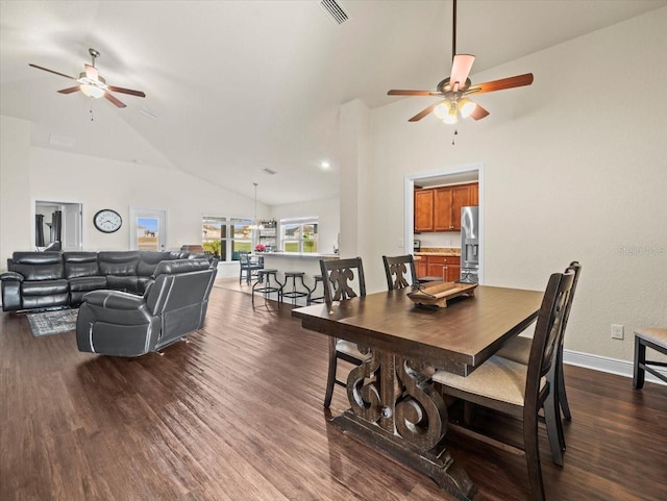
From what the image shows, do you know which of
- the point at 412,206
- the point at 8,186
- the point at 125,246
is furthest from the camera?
the point at 125,246

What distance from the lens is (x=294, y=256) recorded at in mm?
5445

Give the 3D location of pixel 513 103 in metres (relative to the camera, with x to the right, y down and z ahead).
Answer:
(1.96, -1.60, 3.22)

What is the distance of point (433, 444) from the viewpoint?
1410 mm

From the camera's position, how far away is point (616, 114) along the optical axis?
2.71 m

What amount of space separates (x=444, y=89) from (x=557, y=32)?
1.47 metres

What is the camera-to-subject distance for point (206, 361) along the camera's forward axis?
2.94 meters

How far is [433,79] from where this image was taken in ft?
11.8

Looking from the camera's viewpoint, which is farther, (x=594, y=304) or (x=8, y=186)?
(x=8, y=186)

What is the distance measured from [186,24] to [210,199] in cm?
638

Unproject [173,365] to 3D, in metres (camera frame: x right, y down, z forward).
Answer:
(-1.55, 1.11, 2.86)

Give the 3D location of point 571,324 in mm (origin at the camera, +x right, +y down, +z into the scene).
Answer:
(2395, 744, 2967)

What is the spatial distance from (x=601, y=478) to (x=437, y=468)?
836 mm

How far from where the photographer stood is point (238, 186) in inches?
361

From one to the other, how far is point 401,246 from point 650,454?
9.46 ft

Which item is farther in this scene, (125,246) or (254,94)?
(125,246)

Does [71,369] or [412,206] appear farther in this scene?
[412,206]

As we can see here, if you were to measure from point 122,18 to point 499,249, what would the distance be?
206 inches

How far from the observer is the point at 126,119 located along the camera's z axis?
642 centimetres

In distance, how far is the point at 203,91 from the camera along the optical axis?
4.64m

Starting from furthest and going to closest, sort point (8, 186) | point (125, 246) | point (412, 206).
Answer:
1. point (125, 246)
2. point (8, 186)
3. point (412, 206)

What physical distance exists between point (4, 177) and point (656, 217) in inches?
373

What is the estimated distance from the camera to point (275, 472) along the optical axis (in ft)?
4.98
